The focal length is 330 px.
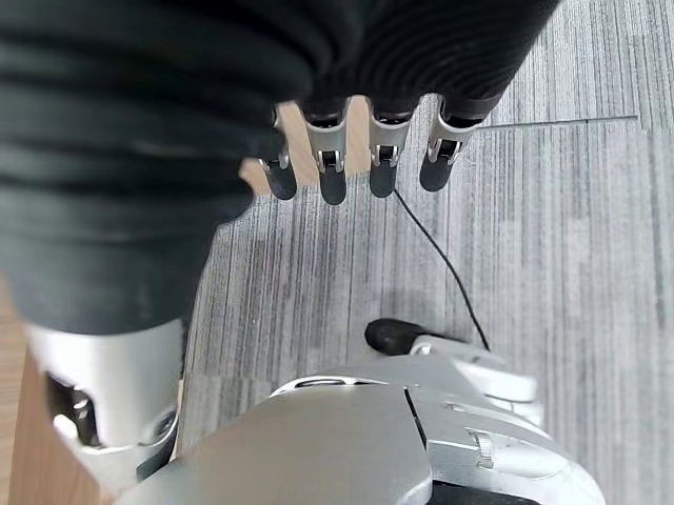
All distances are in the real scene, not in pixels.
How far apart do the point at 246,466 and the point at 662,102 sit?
814 millimetres

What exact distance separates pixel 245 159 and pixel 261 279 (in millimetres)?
621

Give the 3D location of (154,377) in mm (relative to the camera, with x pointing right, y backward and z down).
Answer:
(-39, -79, 26)

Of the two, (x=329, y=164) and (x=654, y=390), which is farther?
(x=654, y=390)

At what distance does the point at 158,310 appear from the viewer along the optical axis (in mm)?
71

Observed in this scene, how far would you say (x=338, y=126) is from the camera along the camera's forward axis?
129 millimetres

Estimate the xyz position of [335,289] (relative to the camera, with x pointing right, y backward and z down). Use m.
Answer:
(0.030, -0.638, 0.044)

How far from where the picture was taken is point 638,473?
0.493 metres

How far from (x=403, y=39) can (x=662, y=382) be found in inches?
27.87

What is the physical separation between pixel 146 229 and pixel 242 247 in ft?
2.142

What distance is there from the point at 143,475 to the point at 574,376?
2.112 ft

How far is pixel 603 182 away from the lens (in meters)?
0.549

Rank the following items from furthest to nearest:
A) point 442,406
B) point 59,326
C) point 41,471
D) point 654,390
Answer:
point 41,471 > point 654,390 > point 442,406 > point 59,326

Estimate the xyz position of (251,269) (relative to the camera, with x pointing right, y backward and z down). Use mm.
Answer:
(-143, -687, 6)

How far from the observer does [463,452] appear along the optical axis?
105 mm

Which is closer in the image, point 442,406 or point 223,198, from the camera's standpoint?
point 223,198

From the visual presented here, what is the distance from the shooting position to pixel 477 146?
1.982 ft

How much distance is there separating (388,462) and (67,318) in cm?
7.7

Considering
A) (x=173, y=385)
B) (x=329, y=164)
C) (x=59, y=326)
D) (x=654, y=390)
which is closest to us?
(x=59, y=326)

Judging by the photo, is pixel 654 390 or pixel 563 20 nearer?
pixel 654 390

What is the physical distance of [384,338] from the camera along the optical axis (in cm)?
58.2

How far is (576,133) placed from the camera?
568 millimetres

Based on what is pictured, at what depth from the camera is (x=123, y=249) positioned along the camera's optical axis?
2.31 inches
